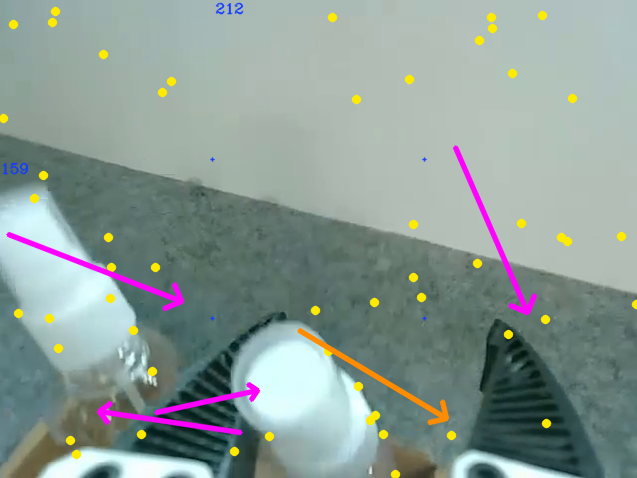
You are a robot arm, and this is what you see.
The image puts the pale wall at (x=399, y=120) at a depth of 273 millimeters.
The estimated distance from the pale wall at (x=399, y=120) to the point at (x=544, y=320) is 150 millimeters.
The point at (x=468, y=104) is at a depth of 254 millimeters.
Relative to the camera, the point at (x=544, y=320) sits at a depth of 275 millimeters.
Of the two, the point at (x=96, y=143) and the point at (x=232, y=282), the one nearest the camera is the point at (x=232, y=282).
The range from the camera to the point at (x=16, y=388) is 224 millimeters.
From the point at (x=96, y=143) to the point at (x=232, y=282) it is 185 millimeters.
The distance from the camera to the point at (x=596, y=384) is 244 millimeters.
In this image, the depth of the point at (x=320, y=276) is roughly 291 millimeters.
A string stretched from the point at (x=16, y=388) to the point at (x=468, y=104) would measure 281 millimeters.
